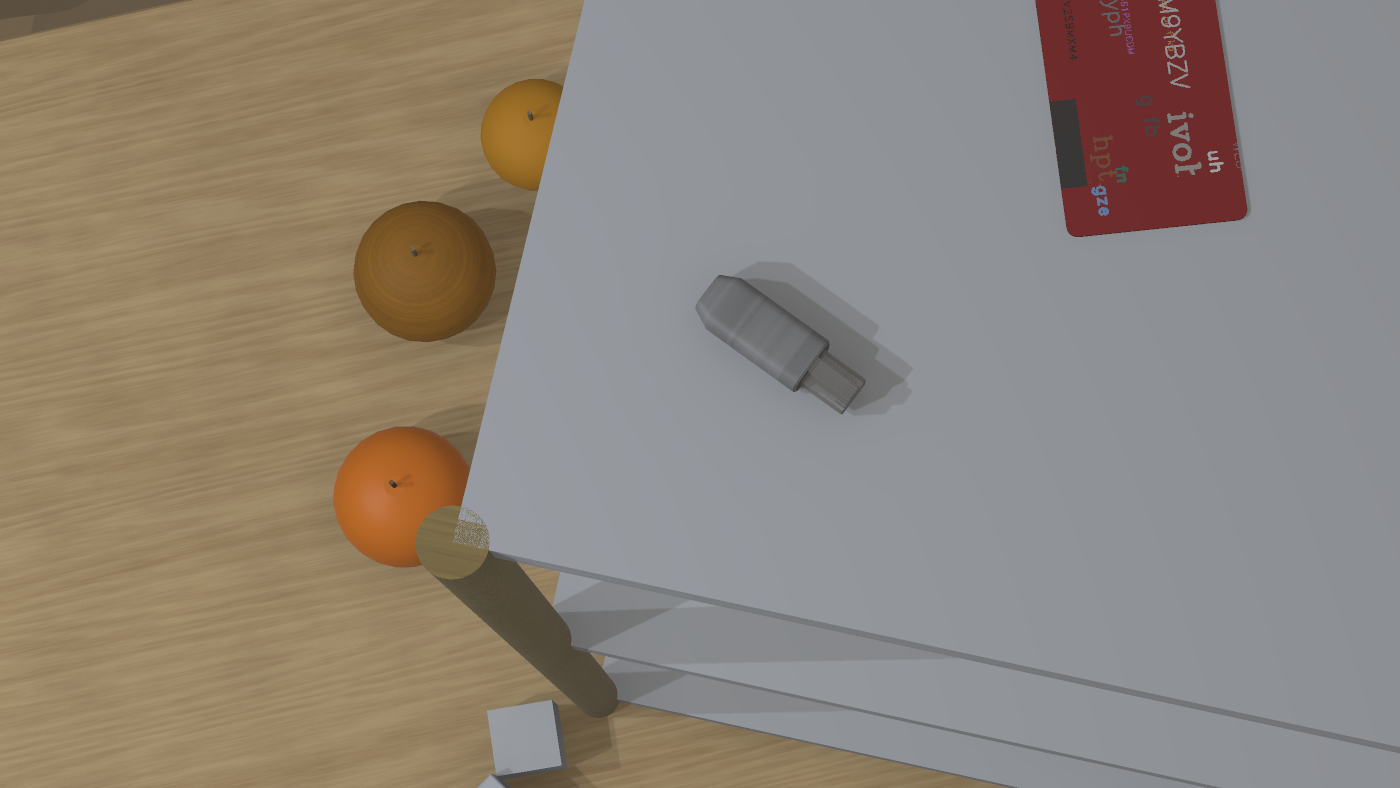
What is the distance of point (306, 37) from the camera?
4.338 feet

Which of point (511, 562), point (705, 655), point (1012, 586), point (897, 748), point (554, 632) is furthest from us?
point (897, 748)

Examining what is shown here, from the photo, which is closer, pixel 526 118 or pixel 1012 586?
pixel 1012 586

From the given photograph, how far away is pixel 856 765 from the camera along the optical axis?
1.229 metres

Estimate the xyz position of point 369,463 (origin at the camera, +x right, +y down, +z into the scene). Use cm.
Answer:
(-16.9, 3.5, 120.5)

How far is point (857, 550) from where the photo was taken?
68.7 centimetres

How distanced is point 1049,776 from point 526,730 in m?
0.269

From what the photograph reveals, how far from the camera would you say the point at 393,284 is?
122.3cm

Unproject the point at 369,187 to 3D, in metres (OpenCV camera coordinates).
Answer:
(-0.182, -0.114, 1.303)

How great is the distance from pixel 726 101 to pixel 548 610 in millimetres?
233

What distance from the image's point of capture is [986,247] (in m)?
0.704

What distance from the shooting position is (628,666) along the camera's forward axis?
122.8 cm

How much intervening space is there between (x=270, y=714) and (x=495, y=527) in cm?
59.2

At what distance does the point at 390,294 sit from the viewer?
1224 mm

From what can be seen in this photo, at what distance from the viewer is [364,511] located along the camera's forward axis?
1.201 metres

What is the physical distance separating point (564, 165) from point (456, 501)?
51.8 centimetres

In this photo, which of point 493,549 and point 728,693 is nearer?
point 493,549
